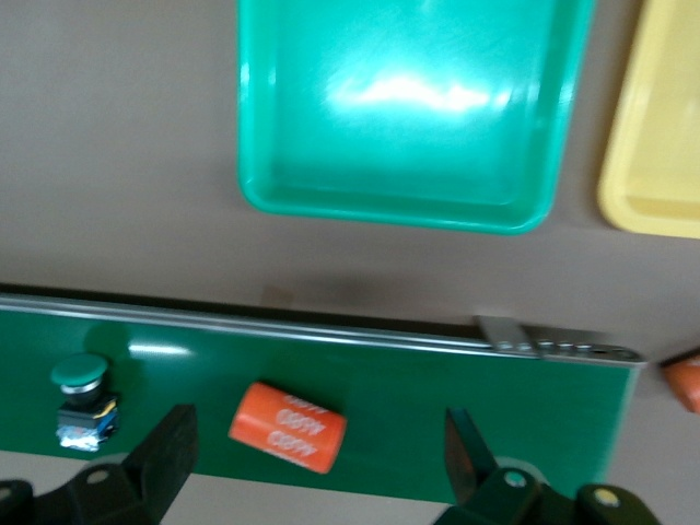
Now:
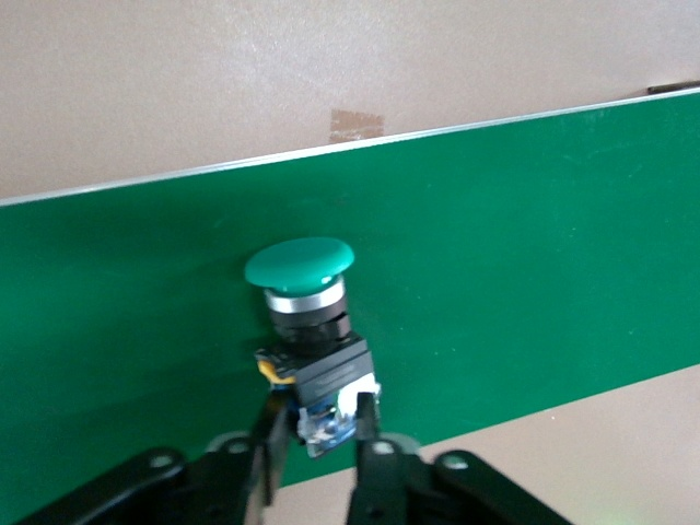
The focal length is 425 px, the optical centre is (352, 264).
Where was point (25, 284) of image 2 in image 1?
[92, 348]
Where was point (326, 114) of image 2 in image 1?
[263, 286]
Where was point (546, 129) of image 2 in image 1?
[335, 348]
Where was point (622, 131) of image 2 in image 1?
[383, 359]
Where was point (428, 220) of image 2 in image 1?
[267, 372]
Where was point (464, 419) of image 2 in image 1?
[279, 476]
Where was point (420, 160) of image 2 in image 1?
[265, 345]
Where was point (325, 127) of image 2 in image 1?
[262, 292]
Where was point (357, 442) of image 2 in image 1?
on the gripper
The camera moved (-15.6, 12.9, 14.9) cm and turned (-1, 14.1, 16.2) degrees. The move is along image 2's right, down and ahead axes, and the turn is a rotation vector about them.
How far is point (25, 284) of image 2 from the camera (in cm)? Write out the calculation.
In image 1: (92, 348)
Lens distortion: small
Without the rotation = (92, 348) rotated by (1, -14.1, -16.2) degrees = (-34, 456)
Shift in y = 456 - 284 = 172 px
Pixels from centre = 456 - 264 = 192 px
Depth = (focal length · move down - pixels from centre · move ahead) / shift = (425 · 12.9 - 192 · 14.9) / 172 = (5482.5 - 2860.8) / 172 = 2621.7 / 172 = 15.2 cm
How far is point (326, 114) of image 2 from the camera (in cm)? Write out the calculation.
In image 1: (263, 286)
Lens distortion: small
Without the rotation = (263, 286) rotated by (1, -14.1, -16.2) degrees = (157, 322)
Shift in y = 322 - 114 = 208 px
Pixels from centre = 322 - 264 = 58 px
Depth = (focal length · move down - pixels from centre · move ahead) / shift = (425 · 12.9 - 58 · 14.9) / 208 = (5482.5 - 864.2) / 208 = 4618.3 / 208 = 22.2 cm
